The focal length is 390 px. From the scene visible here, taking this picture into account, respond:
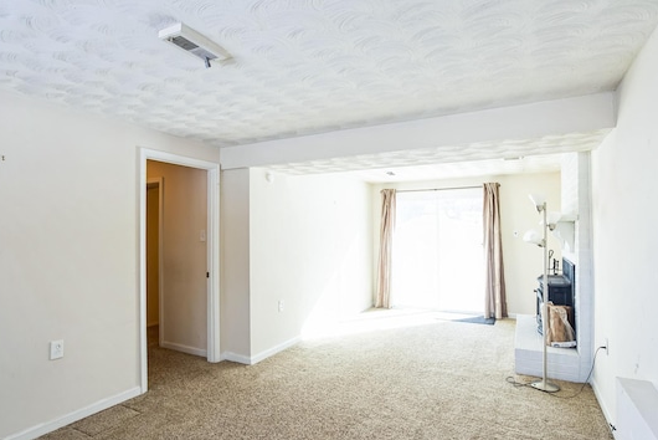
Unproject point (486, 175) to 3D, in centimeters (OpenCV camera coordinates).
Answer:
(250, -69, 625)

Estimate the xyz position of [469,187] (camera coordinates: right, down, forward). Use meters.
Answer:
(2.33, -0.53, 6.47)

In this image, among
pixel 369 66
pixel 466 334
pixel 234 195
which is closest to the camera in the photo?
pixel 369 66

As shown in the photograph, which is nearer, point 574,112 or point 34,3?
point 34,3

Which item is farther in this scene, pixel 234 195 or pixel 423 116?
pixel 234 195

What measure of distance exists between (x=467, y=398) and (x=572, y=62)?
8.25ft

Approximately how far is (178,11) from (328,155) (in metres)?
2.09

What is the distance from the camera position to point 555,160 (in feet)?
16.4

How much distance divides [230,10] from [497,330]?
5171mm

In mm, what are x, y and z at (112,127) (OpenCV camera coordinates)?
(-1722, -730, 3095)

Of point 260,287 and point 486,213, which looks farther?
point 486,213

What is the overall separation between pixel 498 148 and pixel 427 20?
1787 mm

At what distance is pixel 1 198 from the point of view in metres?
2.44

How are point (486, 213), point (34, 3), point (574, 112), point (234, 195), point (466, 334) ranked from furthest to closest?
1. point (486, 213)
2. point (466, 334)
3. point (234, 195)
4. point (574, 112)
5. point (34, 3)

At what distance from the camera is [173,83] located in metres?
2.44

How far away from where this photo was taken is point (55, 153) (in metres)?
2.73

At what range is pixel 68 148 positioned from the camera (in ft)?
9.23

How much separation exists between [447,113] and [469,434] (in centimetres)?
231

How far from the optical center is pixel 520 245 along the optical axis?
20.1 feet

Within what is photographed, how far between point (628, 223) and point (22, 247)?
12.2 feet

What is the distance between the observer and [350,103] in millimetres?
2824

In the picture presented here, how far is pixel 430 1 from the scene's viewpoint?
159 cm

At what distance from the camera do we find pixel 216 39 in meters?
1.87
